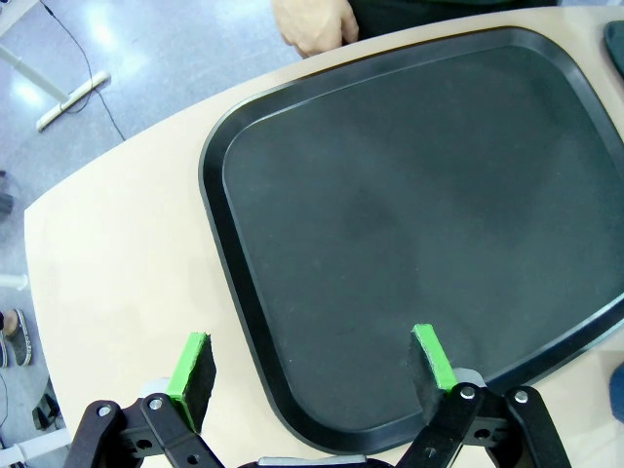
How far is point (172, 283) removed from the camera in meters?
0.24

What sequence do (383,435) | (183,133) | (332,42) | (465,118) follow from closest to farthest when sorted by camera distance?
1. (383,435)
2. (465,118)
3. (183,133)
4. (332,42)

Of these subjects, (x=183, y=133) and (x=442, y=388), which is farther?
(x=183, y=133)

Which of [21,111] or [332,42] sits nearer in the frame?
[332,42]

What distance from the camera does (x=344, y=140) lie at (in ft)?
0.81

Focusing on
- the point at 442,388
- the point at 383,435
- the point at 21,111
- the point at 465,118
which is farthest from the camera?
the point at 21,111

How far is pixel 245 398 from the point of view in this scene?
0.23 m

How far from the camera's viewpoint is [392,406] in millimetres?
211

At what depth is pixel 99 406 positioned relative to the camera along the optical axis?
84mm

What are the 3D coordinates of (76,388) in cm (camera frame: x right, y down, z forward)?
(-20.2, 12.8, 23.7)

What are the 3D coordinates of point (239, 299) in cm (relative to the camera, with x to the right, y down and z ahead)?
(-4.6, 3.8, 22.1)

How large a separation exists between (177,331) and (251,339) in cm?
6.3

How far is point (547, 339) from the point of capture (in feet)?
0.68

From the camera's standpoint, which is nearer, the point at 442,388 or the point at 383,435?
the point at 442,388

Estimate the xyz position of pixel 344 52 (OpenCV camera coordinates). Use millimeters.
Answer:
(28, -157, 265)

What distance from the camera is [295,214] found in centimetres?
24.0

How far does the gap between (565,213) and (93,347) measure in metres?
0.39

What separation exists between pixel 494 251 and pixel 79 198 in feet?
1.12

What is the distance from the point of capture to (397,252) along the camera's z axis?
0.749 feet

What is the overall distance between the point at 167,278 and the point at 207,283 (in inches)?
1.30

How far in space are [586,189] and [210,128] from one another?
1.010ft

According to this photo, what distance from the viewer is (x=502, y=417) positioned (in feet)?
0.28

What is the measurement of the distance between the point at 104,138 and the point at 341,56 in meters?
1.42
